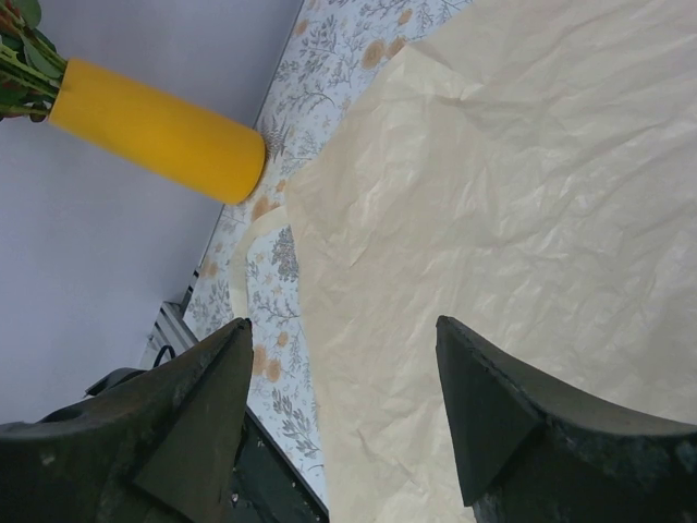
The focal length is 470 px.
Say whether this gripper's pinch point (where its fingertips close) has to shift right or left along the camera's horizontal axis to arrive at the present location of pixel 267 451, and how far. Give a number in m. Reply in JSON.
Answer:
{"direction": "left", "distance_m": 0.091}

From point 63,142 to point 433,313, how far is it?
2.066ft

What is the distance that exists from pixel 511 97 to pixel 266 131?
43.4cm

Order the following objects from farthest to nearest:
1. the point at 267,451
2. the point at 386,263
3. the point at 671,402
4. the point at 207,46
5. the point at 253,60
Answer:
the point at 253,60, the point at 207,46, the point at 267,451, the point at 386,263, the point at 671,402

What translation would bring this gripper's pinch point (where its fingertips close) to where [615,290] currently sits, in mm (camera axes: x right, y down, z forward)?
(175, -1, 155)

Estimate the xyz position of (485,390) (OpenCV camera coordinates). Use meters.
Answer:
(0.028, 0.026, 0.096)

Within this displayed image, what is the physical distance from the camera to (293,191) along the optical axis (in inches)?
23.76

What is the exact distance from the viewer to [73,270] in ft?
2.546

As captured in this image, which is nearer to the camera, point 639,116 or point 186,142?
point 639,116

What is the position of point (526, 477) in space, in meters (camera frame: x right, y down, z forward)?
(0.028, 0.034, 0.074)

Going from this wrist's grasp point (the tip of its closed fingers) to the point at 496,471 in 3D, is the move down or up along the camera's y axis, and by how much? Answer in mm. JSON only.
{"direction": "down", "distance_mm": 20}

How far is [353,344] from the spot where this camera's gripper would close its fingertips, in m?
0.328

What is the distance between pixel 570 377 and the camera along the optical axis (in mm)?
312

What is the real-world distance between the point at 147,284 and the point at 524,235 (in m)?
0.710

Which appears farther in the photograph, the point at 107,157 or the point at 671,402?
the point at 107,157

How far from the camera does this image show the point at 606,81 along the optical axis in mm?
345

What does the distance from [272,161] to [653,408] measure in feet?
1.850

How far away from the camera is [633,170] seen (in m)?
0.314

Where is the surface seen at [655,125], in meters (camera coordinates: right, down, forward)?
(0.203, -0.090, 0.311)

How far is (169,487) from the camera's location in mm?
79

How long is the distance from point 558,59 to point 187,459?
40.6cm

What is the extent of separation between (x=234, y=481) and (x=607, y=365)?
44.6 cm

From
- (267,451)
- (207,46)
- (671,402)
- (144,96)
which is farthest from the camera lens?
(207,46)

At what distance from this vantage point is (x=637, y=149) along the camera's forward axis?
1.036 ft

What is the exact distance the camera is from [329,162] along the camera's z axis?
0.561 meters

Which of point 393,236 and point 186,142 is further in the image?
point 186,142

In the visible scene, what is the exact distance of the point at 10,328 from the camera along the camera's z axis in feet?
2.457
